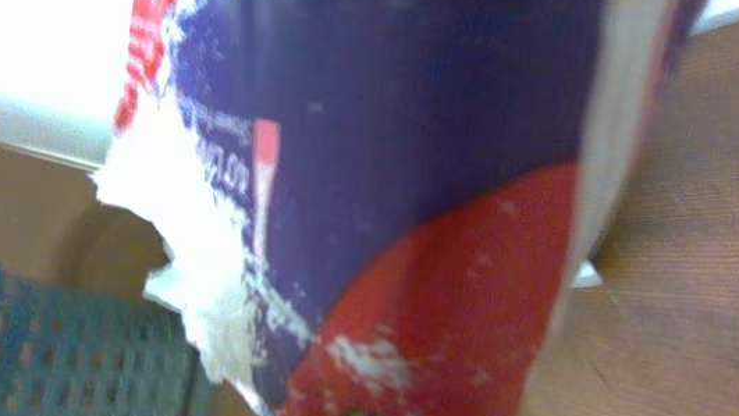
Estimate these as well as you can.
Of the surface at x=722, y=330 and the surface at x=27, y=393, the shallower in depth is the surface at x=722, y=330.
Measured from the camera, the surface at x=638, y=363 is 22 centimeters away.
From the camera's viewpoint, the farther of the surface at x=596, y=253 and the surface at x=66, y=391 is the surface at x=66, y=391.
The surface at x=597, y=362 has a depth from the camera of 23 centimeters.
